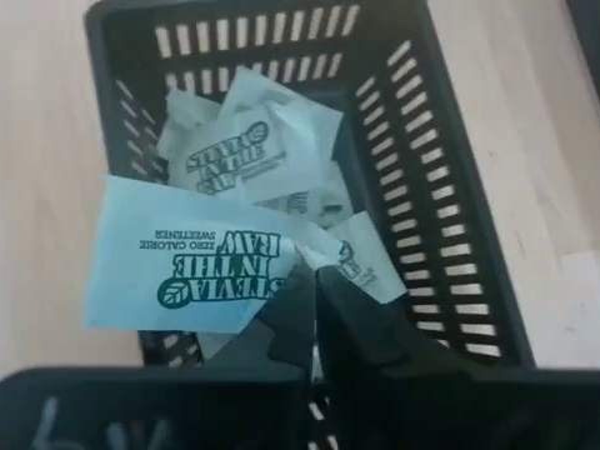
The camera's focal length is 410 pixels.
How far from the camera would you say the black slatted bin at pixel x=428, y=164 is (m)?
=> It's roughly 0.151 meters from the lens.
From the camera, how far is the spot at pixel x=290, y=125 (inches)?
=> Its depth is about 5.5 inches.
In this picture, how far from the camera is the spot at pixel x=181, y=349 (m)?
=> I'd say 0.131 meters.
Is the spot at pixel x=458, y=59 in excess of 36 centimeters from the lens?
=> Nope
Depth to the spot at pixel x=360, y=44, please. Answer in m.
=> Maybe 0.164 meters.
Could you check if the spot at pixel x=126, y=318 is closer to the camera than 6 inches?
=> Yep
